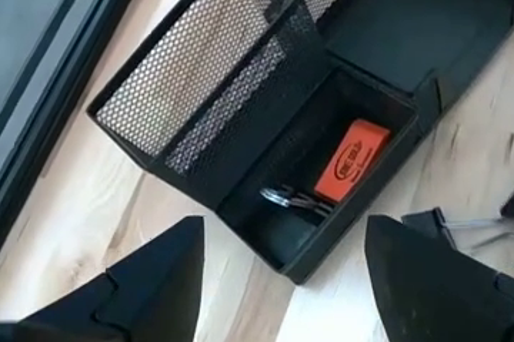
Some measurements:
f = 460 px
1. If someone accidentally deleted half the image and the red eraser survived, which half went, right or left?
left
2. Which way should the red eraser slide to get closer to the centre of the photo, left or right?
left
